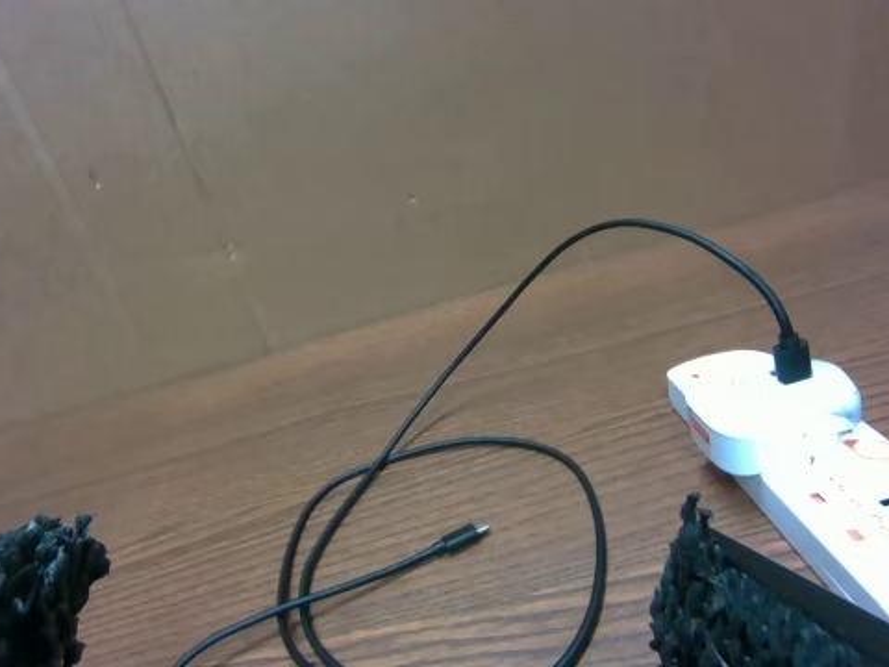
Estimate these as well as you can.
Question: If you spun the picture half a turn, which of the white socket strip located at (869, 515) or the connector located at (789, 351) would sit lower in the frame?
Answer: the connector

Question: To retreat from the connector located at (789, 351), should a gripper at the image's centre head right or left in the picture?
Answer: left

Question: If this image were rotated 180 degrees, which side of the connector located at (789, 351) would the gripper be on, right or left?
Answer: right

